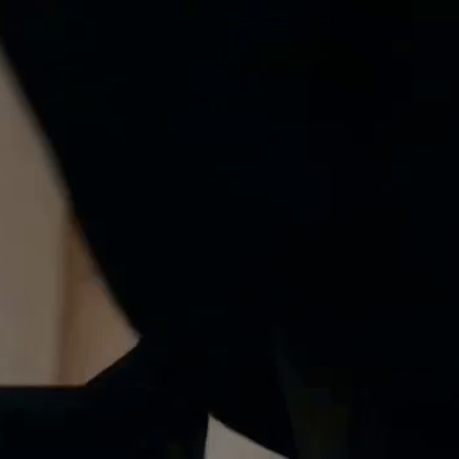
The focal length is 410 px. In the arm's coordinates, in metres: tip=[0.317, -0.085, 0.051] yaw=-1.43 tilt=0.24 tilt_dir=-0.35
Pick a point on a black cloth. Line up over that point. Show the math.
Black cloth: at (348, 191)
Spot straight below the gripper: (231, 278)
Gap right in the picture ≈ 0.038 m
Gap up in the picture ≈ 0.029 m
Picture right, in the arm's axes = (cos(yaw), sin(yaw)) = (cos(-1.43), sin(-1.43)) = (0.140, -0.990)
Picture up, in the arm's axes = (-sin(yaw), cos(yaw)) = (0.990, 0.140)
Move = gap right · picture right + gap up · picture up = 0.038 · (0.140, -0.990) + 0.029 · (0.990, 0.140) = (0.034, -0.034) m
Goal = tip + move = (0.317, -0.085) + (0.034, -0.034) = (0.351, -0.119) m
Length of the move = √(0.034² + (-0.034)²) = 0.048 m
Lined up before moving (within 0.02 m)? 0.048 ≥ 0.02, so no
